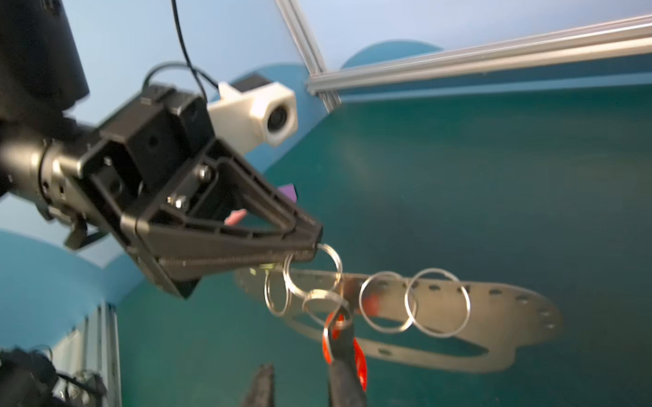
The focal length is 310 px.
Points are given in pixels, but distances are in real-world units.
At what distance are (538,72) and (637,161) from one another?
0.204 metres

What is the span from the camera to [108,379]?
0.456 m

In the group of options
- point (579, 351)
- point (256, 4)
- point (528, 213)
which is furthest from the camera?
point (256, 4)

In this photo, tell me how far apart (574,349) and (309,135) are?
0.655 m

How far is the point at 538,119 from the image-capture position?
0.462 meters

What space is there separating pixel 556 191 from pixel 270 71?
2.110 feet

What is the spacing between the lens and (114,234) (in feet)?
0.486

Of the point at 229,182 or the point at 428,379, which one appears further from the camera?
the point at 428,379

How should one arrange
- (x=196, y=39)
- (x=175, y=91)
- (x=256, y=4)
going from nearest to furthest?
(x=175, y=91)
(x=196, y=39)
(x=256, y=4)

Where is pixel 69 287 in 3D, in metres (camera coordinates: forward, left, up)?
(0.604, 0.531, -0.163)

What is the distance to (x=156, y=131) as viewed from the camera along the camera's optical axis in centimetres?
13.9

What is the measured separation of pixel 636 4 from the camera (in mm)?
395

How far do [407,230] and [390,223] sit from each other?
30 mm

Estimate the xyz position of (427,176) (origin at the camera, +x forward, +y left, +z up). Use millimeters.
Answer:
(476, -147, 38)

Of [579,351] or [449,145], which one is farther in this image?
[449,145]

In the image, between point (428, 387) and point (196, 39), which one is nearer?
point (428, 387)

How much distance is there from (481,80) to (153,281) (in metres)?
0.588

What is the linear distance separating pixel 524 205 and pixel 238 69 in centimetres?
63.6

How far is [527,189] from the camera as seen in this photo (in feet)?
1.252

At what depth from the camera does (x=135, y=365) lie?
453 millimetres

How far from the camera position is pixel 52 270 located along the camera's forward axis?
0.581 m

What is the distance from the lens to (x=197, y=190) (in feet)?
0.509

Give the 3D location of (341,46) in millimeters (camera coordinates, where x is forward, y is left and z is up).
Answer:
(755, -32, 354)
